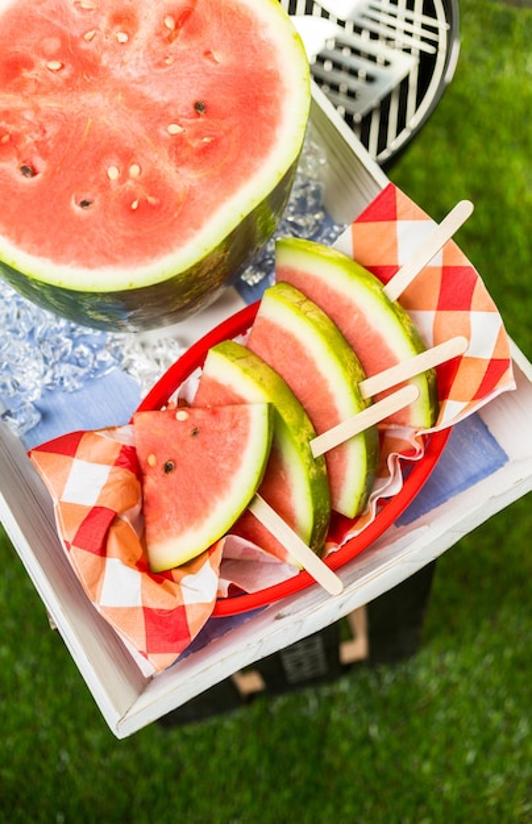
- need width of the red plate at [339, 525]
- 16.4 centimetres.
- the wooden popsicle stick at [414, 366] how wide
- 1.0 centimetres.
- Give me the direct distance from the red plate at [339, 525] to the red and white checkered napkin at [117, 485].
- 13.0 centimetres.
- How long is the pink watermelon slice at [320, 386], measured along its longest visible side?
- 13.3 centimetres.
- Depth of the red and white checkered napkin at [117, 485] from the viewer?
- 75.1 centimetres.
